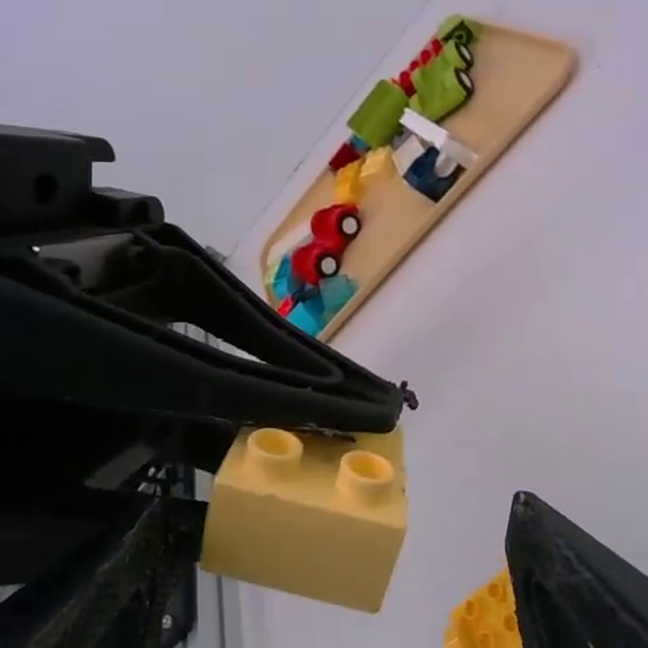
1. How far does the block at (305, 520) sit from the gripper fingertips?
1.3 centimetres.
